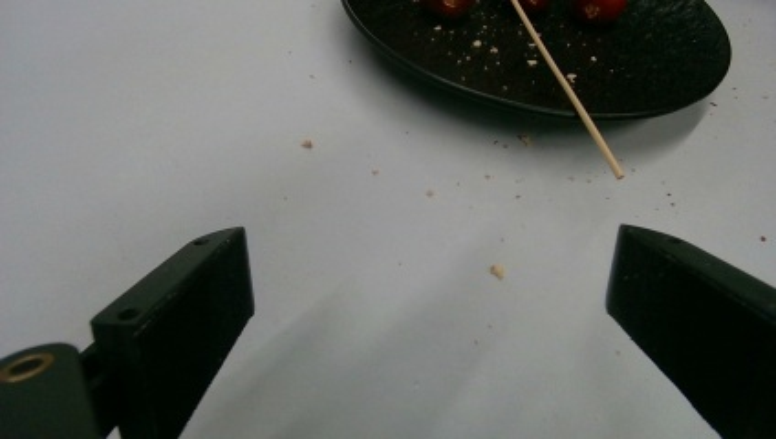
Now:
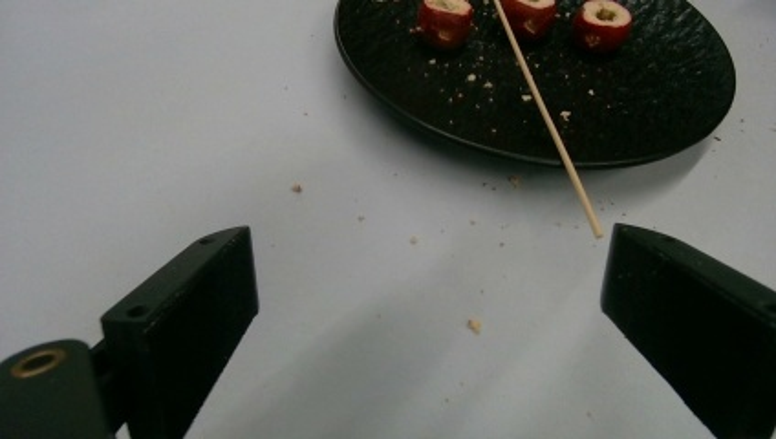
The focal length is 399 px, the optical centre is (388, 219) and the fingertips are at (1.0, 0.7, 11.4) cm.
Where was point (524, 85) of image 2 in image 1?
[529, 51]
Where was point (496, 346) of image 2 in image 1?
[521, 290]
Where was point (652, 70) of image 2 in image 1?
[649, 40]
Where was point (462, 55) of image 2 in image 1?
[466, 24]
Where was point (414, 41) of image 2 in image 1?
[418, 11]
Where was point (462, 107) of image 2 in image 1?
[471, 67]
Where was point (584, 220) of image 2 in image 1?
[598, 172]
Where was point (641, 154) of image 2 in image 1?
[649, 108]
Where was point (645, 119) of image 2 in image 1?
[648, 81]
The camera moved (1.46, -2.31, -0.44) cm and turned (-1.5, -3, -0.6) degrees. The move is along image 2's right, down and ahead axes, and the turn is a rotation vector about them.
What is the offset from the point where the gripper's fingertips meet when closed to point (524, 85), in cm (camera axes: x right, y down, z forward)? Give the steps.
Same point in image 1: (529, 51)
Lens distortion: small
Corrected for the turn = (529, 51) rotated by (1.5, 3, 0.6) degrees = (557, 37)
Disparity in y = 37 - 85 = -48 px
Pixels from centre = 37 - 219 = -182 px
Depth = (focal length * move down - pixels from centre * move ahead) / disparity = (399 * (-2.31) - (-182) * (-0.44)) / (-48) = (-921.69 - 80.08) / (-48) = -1001.77 / (-48) = 20.9 cm
Right of the camera = (x - centre x) * depth / focal length = (524 - 388) * 20.9 / 399 = 7.1 cm
Down from the camera = (y - centre y) * depth / focal length = (85 - 219) * 20.9 / 399 = -7.0 cm
Offset = (right, down, depth) - fingertips = (7.1, -7.0, 20.9) - (1.0, 0.7, 11.4) = (6.1, -7.7, 9.5) cm
Between the fingers? no
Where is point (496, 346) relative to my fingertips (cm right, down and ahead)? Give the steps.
Same point in image 1: (521, 290)
Lens distortion: small
Corrected for the turn = (521, 290) rotated by (1.5, 3, 0.6) degrees = (543, 282)
Disparity in y = 282 - 346 = -64 px
Pixels from centre = 282 - 219 = 63 px
Depth = (focal length * move down - pixels from centre * move ahead) / disparity = (399 * (-2.31) - 63 * (-0.44)) / (-64) = (-921.69 - (-27.72)) / (-64) = -893.97 / (-64) = 14.0 cm
Right of the camera = (x - centre x) * depth / focal length = (496 - 388) * 14.0 / 399 = 3.8 cm
Down from the camera = (y - centre y) * depth / focal length = (346 - 219) * 14.0 / 399 = 4.5 cm
Offset = (right, down, depth) - fingertips = (3.8, 4.5, 14.0) - (1.0, 0.7, 11.4) = (2.8, 3.8, 2.6) cm
Between the fingers? no
